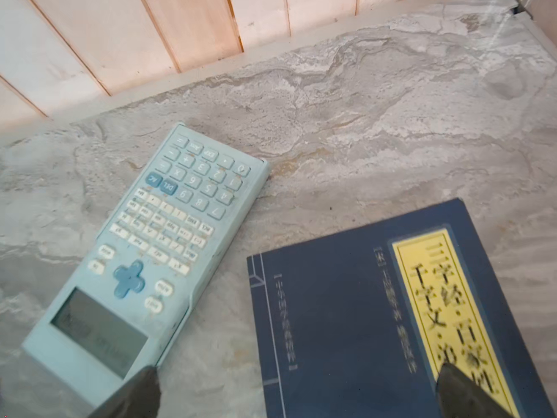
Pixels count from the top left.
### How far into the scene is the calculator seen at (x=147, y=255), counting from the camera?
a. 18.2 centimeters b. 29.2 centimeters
a

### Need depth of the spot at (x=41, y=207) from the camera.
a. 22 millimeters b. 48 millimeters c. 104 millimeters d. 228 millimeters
d

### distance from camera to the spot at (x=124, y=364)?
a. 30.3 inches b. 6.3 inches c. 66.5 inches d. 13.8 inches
b

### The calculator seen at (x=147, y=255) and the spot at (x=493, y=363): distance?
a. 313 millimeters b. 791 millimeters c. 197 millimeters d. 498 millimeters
c

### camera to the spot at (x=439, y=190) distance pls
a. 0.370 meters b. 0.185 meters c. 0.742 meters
b

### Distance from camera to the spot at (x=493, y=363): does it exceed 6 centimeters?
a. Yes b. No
a

